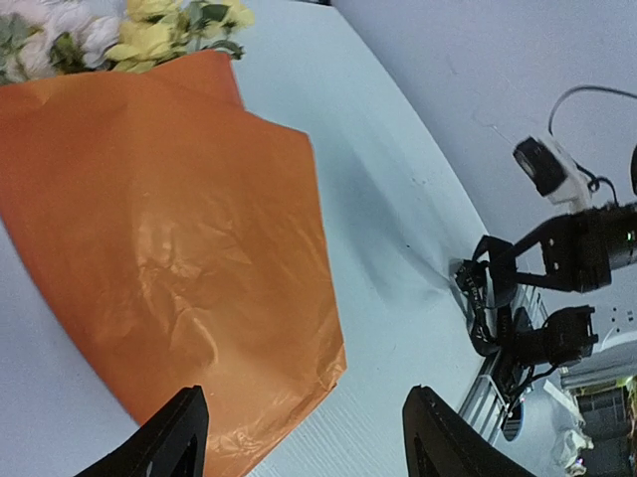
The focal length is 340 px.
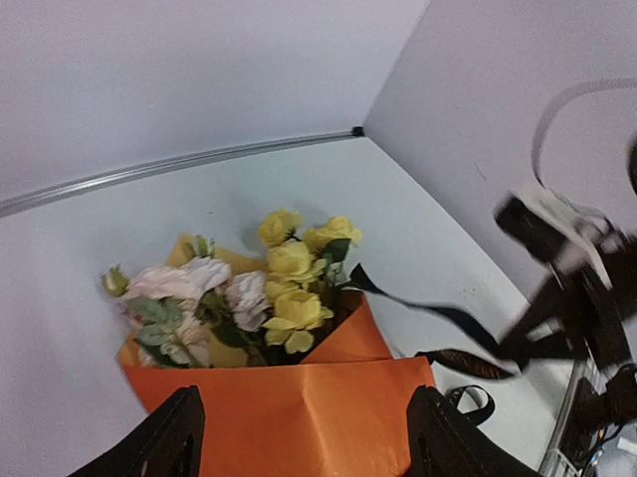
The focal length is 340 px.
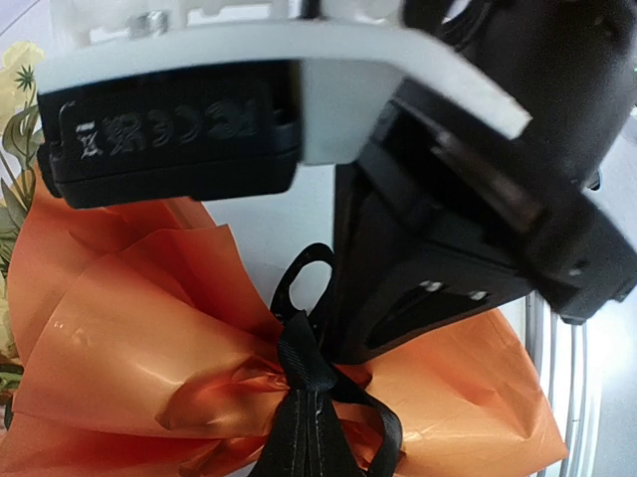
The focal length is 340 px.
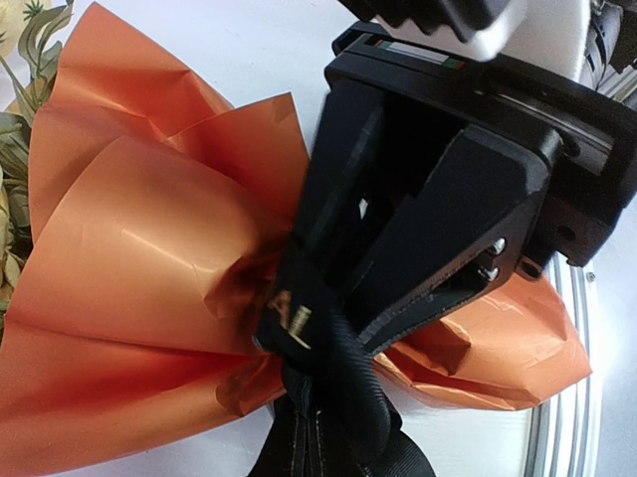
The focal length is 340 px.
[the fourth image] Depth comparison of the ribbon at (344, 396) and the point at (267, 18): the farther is the point at (267, 18).
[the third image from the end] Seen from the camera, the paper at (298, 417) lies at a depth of 233 millimeters.
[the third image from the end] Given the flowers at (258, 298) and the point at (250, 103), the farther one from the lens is the point at (250, 103).
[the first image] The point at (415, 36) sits 574 millimeters from the camera.
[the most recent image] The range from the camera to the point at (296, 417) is 76 millimeters.
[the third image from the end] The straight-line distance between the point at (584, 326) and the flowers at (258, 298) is 293 millimeters.
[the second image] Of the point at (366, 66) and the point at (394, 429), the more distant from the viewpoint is the point at (366, 66).
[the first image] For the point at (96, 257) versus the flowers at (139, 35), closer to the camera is the point at (96, 257).
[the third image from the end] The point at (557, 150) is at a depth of 507 millimeters.
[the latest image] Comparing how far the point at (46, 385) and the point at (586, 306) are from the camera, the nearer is the point at (46, 385).
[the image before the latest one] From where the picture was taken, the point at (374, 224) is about 84 millimeters away.
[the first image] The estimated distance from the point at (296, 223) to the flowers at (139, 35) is 215 millimeters.
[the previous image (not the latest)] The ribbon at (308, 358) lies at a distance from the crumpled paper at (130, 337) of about 63 millimeters.
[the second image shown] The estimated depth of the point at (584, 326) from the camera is 179 millimeters.
